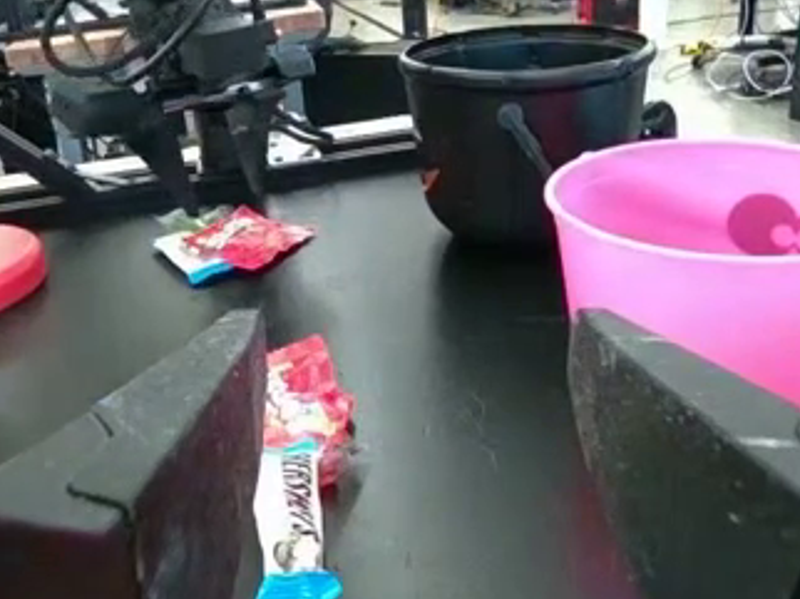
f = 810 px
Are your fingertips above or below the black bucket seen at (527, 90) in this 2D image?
below
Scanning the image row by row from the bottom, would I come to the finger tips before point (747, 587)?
no
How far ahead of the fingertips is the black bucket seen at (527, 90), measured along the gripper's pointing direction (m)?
0.396 metres
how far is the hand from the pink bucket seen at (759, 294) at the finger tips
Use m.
0.224 metres
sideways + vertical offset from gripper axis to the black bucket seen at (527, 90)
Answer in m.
right: 0.103 metres, down: 0.044 metres
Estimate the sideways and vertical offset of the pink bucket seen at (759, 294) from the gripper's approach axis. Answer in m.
right: 0.137 metres, down: 0.069 metres
